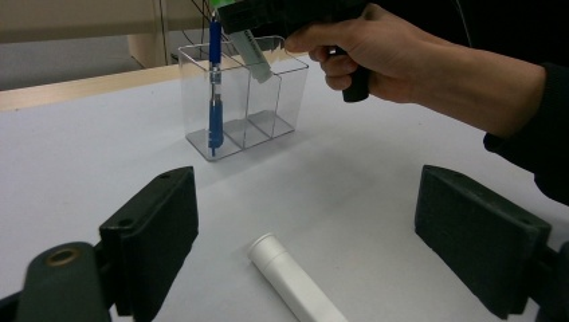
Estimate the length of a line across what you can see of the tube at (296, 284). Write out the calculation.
True size: about 2.2 cm
Edge pixels: (282, 297), (307, 275)
Apparent size = sqrt((307 - 282)^2 + (297 - 275)^2) = 33 px
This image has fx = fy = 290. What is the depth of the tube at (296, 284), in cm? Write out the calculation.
Depth = focal length * true size / apparent size = 290 * 2.2 / 33 = 19.3 cm
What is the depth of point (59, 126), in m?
0.314
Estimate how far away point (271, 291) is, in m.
0.207
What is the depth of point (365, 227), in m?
0.267
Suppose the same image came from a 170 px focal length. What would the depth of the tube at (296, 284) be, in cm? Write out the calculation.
Depth = focal length * true size / apparent size = 170 * 2.2 / 33 = 11.3 cm
